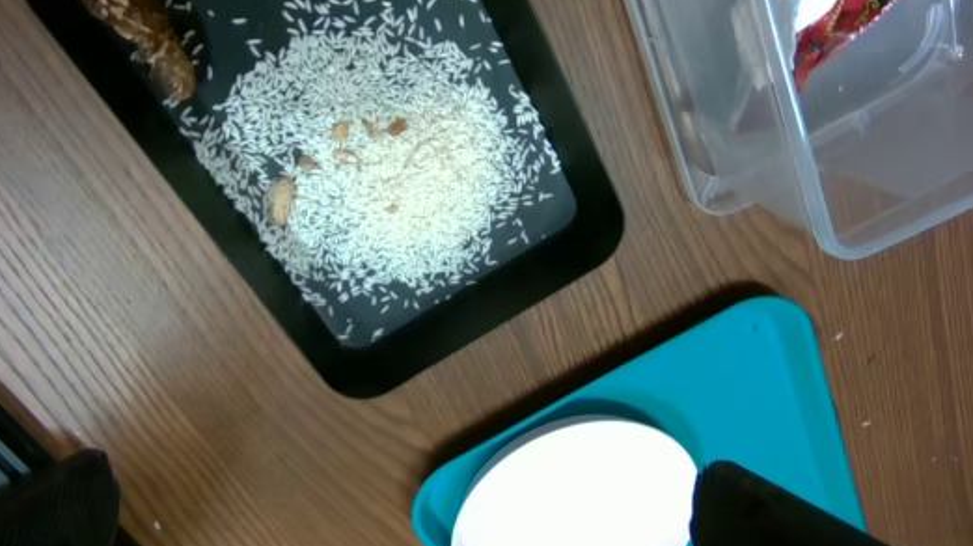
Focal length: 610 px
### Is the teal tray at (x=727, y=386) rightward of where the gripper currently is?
Yes

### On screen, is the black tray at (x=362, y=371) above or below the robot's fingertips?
Above

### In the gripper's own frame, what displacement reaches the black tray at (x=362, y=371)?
2.8 centimetres left, 14.3 centimetres down and 23.0 centimetres forward

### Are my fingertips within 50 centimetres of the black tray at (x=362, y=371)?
Yes

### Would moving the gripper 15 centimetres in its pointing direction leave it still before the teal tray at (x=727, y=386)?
Yes

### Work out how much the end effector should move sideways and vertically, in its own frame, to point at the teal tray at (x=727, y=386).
22.8 centimetres right and 19.3 centimetres down

